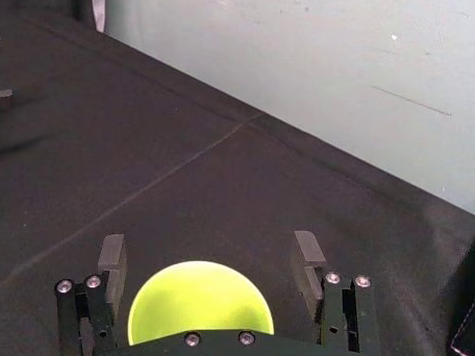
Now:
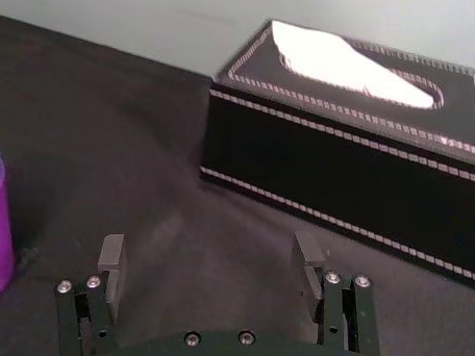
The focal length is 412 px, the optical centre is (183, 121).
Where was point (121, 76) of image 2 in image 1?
[332, 179]
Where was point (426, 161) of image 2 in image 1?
out of view
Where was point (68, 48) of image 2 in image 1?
[271, 132]
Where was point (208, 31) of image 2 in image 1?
[410, 116]
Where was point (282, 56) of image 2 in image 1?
out of view
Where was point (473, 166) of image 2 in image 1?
out of view
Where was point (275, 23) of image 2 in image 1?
out of view
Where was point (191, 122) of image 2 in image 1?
[423, 261]
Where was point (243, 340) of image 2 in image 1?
on the gripper
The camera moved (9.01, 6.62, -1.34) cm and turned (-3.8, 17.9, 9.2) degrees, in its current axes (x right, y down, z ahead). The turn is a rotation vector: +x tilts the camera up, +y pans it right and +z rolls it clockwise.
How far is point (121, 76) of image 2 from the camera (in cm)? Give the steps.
In image 1: (332, 179)
Lens distortion: small
Without the rotation = (332, 179) rotated by (3.8, -17.9, -9.2) degrees = (202, 136)
Disparity in x = 202 − 121 = 81 px
Pixels from centre = 202 − 183 = 19 px
Depth = (focal length × move right − pixels from centre × move ahead) / disparity = (412 × 9.01 − 19 × (-1.34)) / 81 = (3712.12 − (-25.46)) / 81 = 3737.58 / 81 = 46.1 cm
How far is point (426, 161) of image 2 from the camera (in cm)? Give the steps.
In image 1: out of view, so can't triangulate
Estimated depth ≈ 23.7 cm
